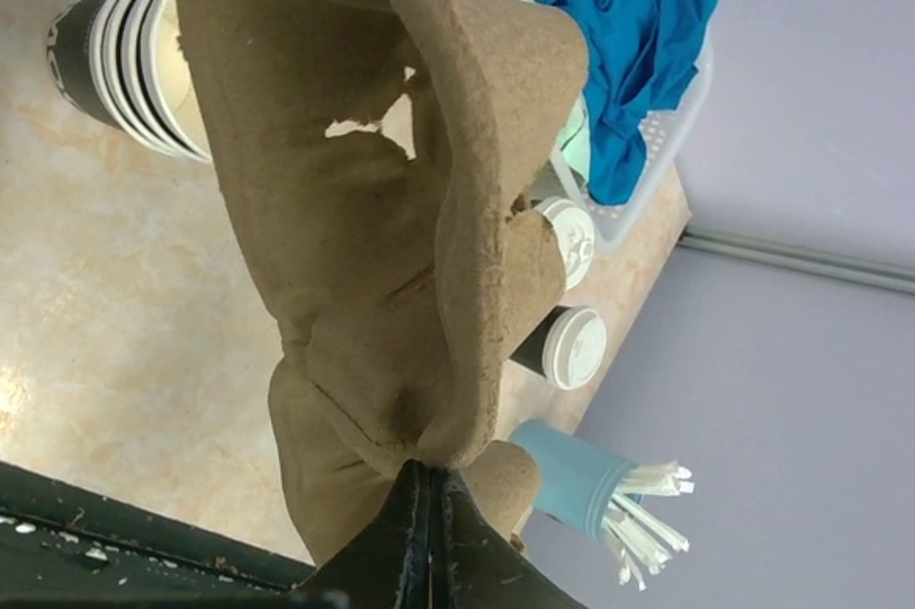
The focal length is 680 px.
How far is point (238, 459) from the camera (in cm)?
57.4
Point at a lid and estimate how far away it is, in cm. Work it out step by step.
Location: (578, 332)
Opposite edges: (565, 388), (585, 307)
Size in the image = √((585 - 565)² + (388 - 307)²) = 83 px
Physical size ≈ 8.5 cm
Distance = focal length × physical size / size in the image = 680 × 8.5 / 83 = 69.6 cm
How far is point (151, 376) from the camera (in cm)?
49.1
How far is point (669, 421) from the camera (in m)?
1.027
